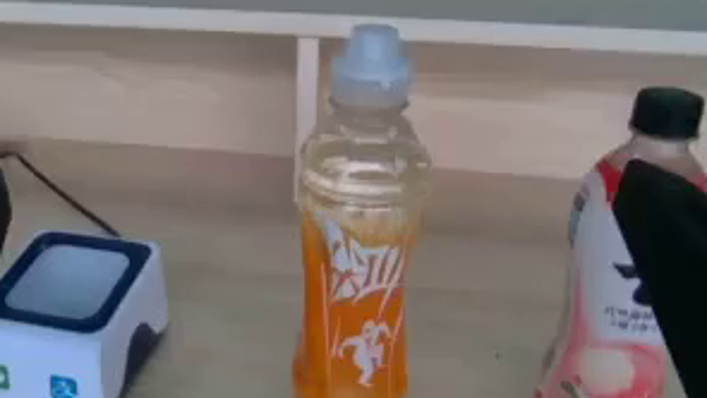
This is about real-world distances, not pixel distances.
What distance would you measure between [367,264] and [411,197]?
0.040 m

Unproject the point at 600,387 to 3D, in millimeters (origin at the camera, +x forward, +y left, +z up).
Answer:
(414, -126, -97)

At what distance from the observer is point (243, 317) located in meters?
0.556

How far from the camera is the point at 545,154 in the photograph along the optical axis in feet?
2.474

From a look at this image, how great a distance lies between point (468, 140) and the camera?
2.476ft

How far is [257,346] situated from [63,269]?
13.9 cm

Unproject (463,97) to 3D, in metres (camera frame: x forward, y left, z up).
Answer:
(0.732, -0.099, 0.092)

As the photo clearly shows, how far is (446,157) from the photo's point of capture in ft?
2.516

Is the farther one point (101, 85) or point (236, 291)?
point (101, 85)

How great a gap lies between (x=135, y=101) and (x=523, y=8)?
1.275 ft

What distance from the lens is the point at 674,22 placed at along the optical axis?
638 mm

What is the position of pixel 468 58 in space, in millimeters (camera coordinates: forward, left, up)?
(712, -101, 123)

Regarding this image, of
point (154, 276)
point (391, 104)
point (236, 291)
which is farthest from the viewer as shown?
point (236, 291)

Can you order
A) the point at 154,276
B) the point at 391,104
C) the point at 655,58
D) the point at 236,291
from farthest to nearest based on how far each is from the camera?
the point at 655,58
the point at 236,291
the point at 154,276
the point at 391,104

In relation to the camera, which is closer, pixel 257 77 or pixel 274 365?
pixel 274 365

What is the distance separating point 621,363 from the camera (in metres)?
0.406

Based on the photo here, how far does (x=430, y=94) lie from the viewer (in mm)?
736

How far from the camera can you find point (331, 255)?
38.0 centimetres

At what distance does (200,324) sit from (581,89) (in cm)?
39.8

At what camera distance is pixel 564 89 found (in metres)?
0.719

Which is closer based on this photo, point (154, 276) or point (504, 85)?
point (154, 276)

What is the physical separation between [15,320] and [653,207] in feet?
1.320

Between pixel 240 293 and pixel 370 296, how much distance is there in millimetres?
210
